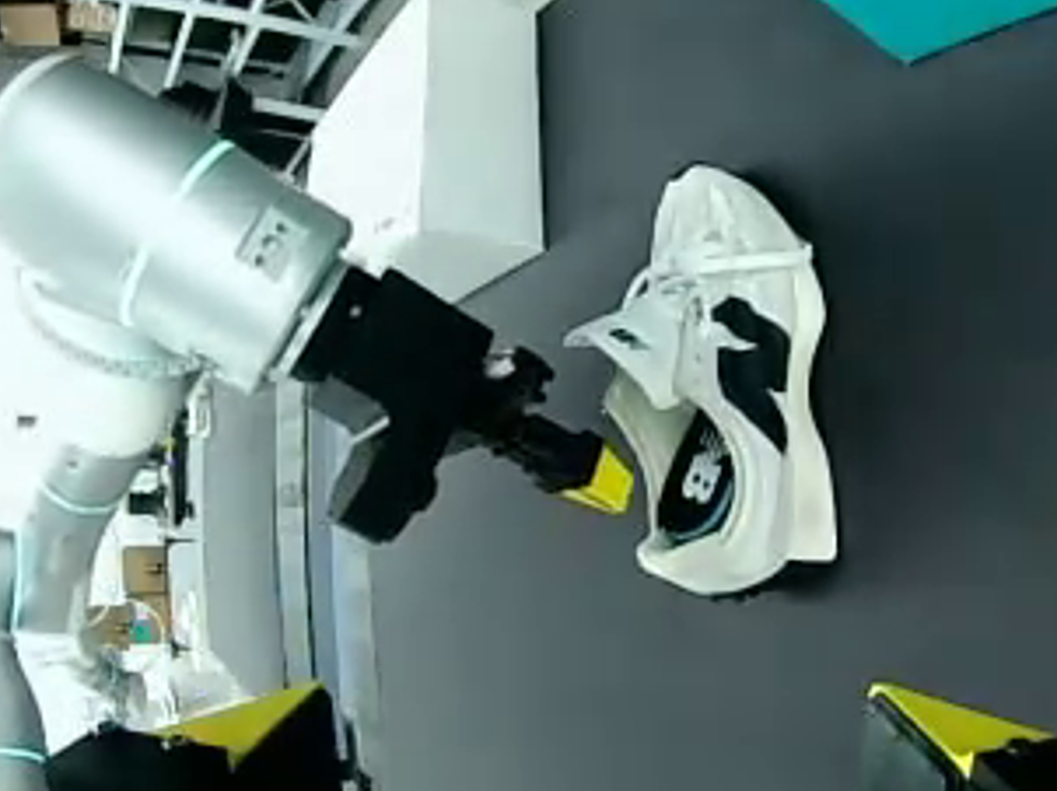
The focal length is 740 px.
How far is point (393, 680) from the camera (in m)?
0.982
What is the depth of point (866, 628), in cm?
42.6
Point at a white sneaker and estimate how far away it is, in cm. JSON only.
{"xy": [708, 337], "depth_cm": 43.3}
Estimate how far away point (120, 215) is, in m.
0.253
